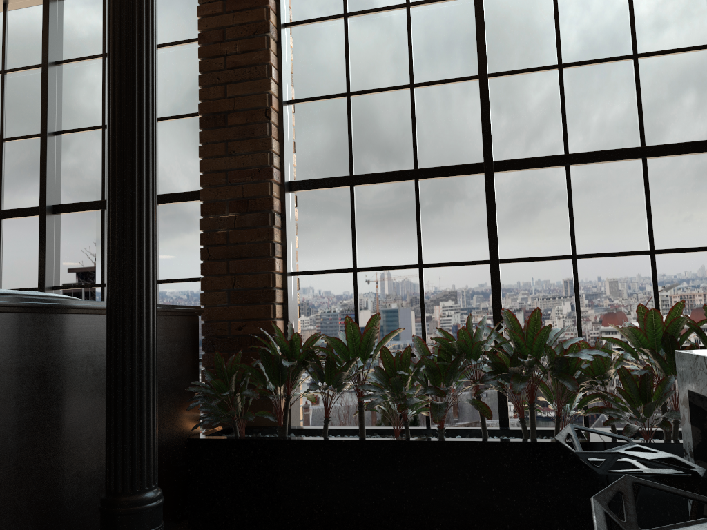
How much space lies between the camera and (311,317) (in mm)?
3660

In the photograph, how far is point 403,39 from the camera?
3.67 m

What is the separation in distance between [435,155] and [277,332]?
137 cm

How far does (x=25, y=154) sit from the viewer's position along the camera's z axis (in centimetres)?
429

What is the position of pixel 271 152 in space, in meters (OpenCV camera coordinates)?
(-0.49, -0.67, 3.63)

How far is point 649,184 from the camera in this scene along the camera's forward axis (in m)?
3.26

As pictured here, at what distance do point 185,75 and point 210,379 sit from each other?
206 centimetres

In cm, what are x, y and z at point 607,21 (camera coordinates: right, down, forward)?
(141, -135, 339)

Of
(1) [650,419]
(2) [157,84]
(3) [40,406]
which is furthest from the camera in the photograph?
(2) [157,84]

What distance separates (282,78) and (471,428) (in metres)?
2.33

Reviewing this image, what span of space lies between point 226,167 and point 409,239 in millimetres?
1174

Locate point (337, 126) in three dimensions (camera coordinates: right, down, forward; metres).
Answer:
(-0.10, -0.84, 3.73)

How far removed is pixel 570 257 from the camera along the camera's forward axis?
3.32 m

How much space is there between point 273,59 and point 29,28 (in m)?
2.01

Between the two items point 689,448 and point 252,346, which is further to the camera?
point 252,346

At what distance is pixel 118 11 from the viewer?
8.52 feet

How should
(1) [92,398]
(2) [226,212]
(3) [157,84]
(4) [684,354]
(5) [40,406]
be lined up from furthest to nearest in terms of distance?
(3) [157,84]
(2) [226,212]
(1) [92,398]
(5) [40,406]
(4) [684,354]

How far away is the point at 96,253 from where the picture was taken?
407cm

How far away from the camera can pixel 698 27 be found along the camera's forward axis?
10.7 ft

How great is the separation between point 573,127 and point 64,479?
3.02 metres

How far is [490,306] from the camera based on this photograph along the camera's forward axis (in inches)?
134

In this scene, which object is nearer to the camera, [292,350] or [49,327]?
[49,327]

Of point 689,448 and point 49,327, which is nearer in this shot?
point 689,448
